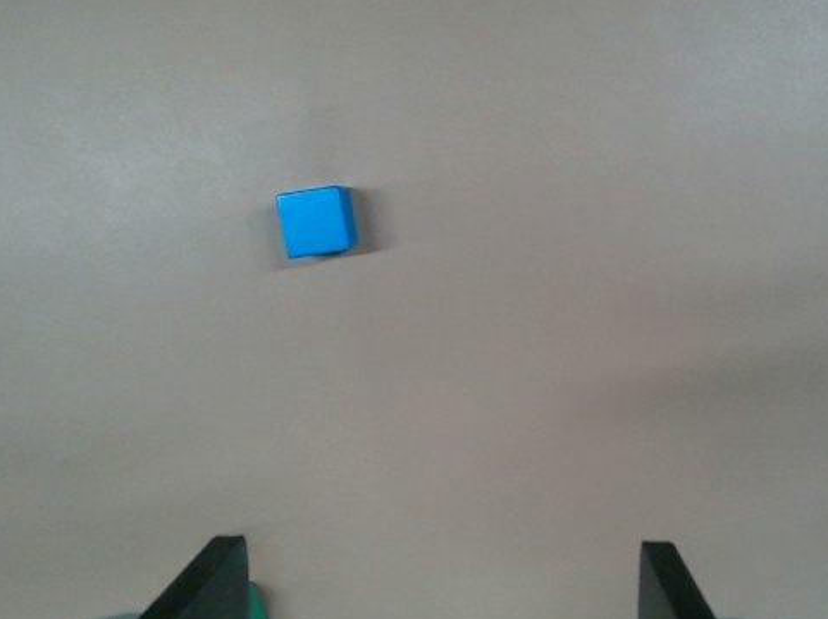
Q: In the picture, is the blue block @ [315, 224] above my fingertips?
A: yes
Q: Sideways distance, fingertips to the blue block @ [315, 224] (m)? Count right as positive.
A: -0.122
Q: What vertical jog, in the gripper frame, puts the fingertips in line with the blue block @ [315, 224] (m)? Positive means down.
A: -0.089
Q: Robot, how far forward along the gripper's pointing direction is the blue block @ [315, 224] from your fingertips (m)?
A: 0.356
